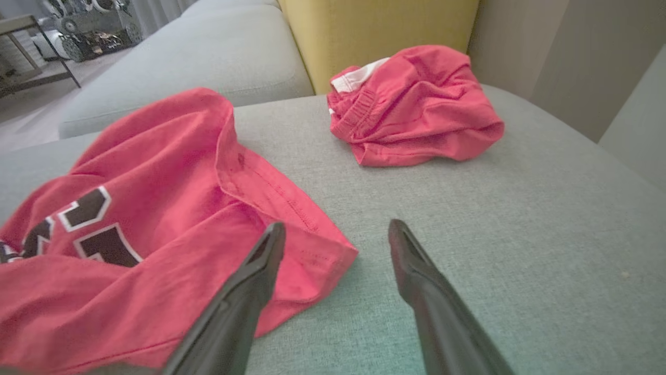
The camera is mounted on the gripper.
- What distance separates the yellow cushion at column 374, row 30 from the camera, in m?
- about 0.444 meters
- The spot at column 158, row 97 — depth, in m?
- about 0.510 meters
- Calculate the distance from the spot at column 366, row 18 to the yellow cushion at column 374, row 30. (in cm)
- about 2.5 centimeters
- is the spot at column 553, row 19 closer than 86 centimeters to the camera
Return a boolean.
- true
